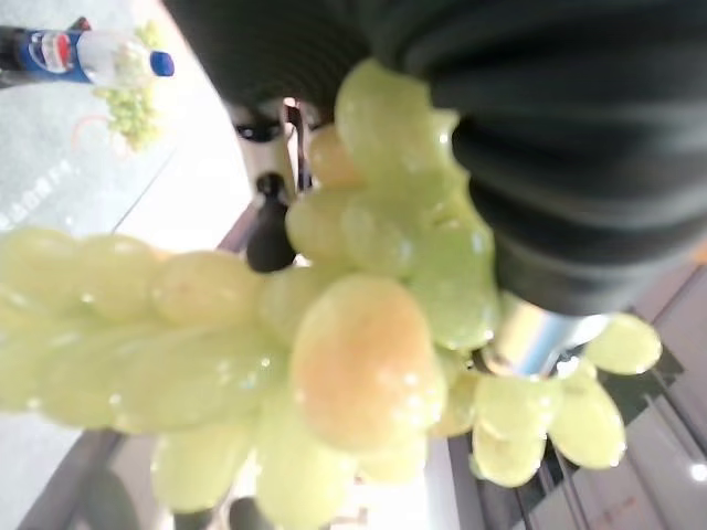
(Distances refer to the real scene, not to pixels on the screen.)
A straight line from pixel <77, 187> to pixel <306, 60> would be seventy-one centimetres long.
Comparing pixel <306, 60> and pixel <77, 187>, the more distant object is pixel <77, 187>.
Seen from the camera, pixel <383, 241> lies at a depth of seven centimetres.
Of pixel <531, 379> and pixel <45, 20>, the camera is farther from pixel <45, 20>.
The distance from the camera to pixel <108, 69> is forty-one centimetres.
